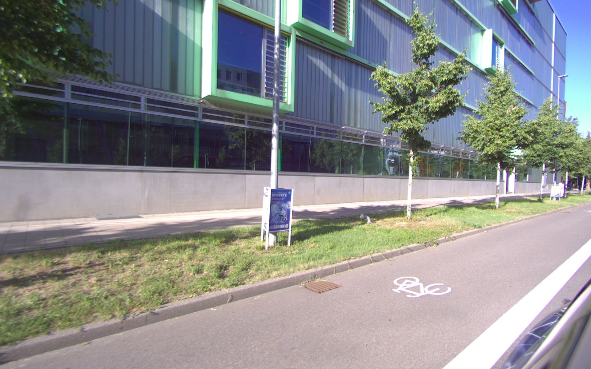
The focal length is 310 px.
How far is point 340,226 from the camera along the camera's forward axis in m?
8.70

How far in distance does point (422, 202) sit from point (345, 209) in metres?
6.39

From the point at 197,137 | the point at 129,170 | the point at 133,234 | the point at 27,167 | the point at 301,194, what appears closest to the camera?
the point at 133,234

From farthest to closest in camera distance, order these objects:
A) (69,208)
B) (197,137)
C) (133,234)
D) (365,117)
(365,117), (197,137), (69,208), (133,234)

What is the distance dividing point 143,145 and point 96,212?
90.1 inches

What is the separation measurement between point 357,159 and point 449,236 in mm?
16051

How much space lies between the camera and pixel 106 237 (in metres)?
6.30

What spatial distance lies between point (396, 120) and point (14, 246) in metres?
9.86

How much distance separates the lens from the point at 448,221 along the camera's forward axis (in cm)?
1027

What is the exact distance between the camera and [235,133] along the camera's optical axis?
55.8 ft

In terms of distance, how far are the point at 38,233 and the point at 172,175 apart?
4.16 metres

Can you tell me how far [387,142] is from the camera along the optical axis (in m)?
18.4

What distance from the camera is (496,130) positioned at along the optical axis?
15500 mm

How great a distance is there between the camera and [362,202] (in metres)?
15.3

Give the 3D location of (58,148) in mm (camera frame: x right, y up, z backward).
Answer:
(-6260, 837, -8219)

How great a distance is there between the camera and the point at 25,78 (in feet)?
17.5

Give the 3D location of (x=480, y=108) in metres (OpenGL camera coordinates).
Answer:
(10.54, 3.92, -17.02)

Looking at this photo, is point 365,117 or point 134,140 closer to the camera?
point 134,140

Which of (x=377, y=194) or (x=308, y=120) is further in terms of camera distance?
(x=377, y=194)

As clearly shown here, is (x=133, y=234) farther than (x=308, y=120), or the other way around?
(x=308, y=120)

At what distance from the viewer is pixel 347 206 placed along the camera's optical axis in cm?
1357

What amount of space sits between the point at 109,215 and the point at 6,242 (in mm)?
3351

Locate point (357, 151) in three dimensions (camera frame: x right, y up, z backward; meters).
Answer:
(5.01, 2.18, -23.12)
